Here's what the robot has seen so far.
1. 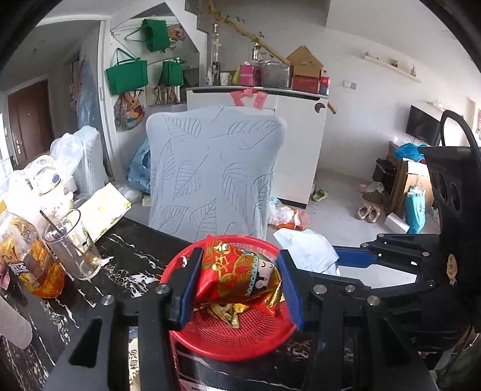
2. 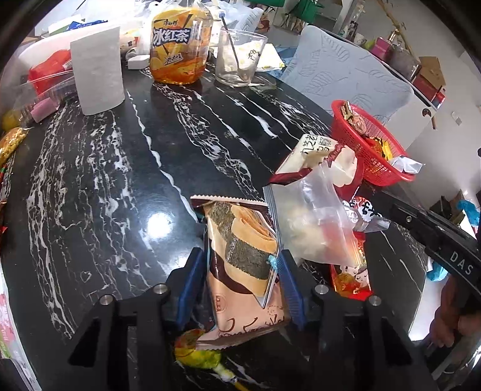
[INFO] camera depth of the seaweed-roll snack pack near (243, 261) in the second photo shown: 0.11 m
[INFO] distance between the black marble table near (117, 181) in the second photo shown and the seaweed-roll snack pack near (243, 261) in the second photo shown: 0.14 m
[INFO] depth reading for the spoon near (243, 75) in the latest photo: 0.30 m
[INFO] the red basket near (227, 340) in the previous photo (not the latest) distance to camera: 0.18 m
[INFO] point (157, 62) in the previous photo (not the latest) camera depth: 1.68 m
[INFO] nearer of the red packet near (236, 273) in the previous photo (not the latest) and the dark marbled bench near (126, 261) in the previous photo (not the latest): The red packet
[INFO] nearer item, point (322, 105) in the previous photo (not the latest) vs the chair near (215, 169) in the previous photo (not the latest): The chair near (215, 169) in the previous photo (not the latest)
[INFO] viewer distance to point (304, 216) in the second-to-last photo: 1.54 m
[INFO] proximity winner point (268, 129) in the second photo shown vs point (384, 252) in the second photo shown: Point (384, 252) in the second photo shown
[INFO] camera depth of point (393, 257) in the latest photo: 0.18 m
